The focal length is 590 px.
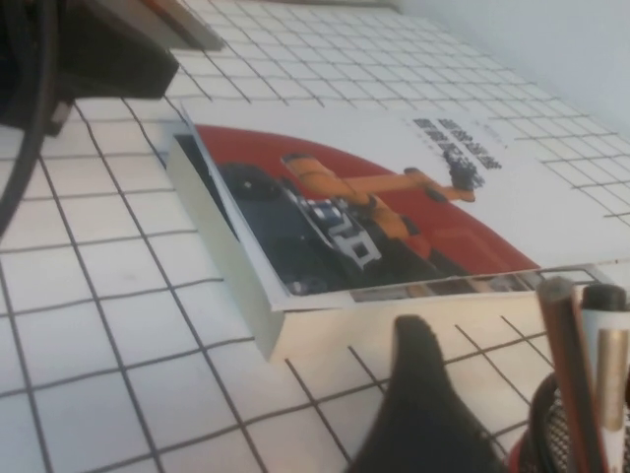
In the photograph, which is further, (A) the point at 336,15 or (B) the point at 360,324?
(A) the point at 336,15

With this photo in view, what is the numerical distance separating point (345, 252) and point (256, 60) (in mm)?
388

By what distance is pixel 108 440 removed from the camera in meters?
0.251

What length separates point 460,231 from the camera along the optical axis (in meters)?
0.389

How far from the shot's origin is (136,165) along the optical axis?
0.426m

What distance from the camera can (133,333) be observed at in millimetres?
301

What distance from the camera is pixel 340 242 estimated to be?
0.343m

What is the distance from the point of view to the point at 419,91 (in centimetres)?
71.7

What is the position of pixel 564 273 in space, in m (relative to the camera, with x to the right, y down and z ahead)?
(0.164, 0.019, 0.383)

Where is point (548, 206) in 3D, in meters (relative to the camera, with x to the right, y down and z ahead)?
(0.182, -0.028, 0.451)

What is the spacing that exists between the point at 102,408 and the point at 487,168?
341mm

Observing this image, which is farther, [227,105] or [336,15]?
[336,15]

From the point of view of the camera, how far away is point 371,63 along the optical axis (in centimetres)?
75.5

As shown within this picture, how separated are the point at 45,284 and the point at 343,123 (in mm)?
258

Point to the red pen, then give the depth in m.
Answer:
[570, 366], 0.130 m

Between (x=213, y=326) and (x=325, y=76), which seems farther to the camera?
(x=325, y=76)

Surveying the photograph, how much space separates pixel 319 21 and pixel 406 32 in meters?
0.155

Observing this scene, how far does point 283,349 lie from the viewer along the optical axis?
0.996 feet
